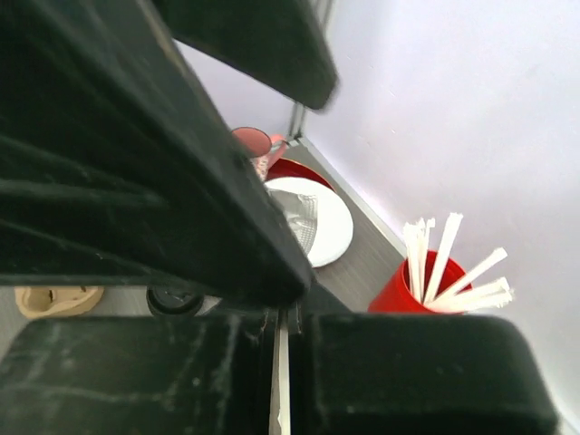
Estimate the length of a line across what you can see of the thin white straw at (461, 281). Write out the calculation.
Physical size ≈ 11.6 cm
Edge pixels: (438, 299), (504, 250)
Size in the image = sqrt((504 - 438)^2 + (299 - 250)^2) = 82 px
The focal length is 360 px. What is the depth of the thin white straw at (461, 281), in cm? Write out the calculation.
Distance from the camera = focal length * physical size / size in the image = 360 * 11.6 / 82 = 50.9 cm
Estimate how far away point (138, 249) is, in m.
0.063
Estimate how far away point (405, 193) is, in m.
0.700
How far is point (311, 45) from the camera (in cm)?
12.0
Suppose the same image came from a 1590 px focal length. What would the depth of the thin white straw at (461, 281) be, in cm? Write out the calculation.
Distance from the camera = focal length * physical size / size in the image = 1590 * 11.6 / 82 = 224.9 cm
